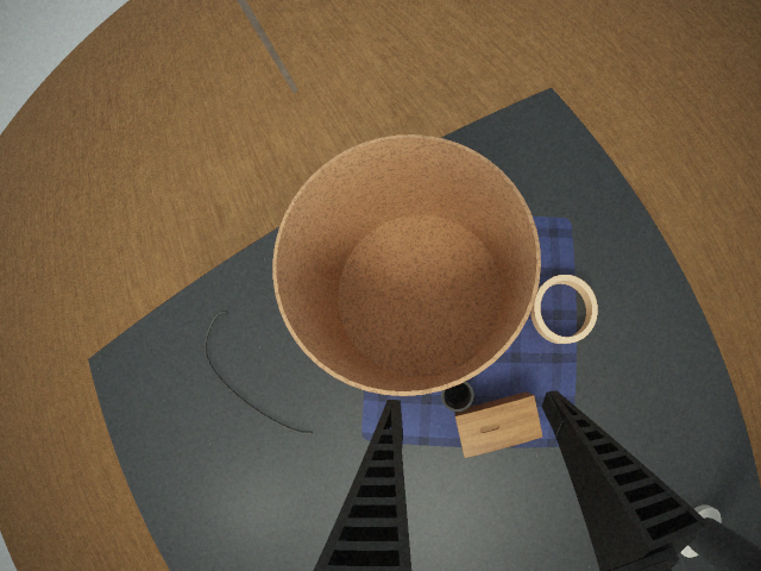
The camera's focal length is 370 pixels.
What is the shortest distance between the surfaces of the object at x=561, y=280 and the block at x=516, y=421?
~7.6 centimetres
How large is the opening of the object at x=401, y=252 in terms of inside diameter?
~23.3 centimetres
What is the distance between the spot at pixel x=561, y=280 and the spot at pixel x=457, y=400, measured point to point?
~21.3 centimetres
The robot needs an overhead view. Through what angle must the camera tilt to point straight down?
~15°
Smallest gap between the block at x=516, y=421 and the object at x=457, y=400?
~0.6 centimetres
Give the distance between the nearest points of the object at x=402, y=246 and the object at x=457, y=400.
~0.5 centimetres
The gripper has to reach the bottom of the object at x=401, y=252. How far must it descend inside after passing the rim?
~20.0 centimetres
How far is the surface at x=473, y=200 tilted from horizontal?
~90°
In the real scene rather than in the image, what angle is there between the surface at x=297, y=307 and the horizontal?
~90°
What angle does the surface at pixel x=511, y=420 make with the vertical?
~90°
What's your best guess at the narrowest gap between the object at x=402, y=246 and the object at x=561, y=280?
~3.8 centimetres
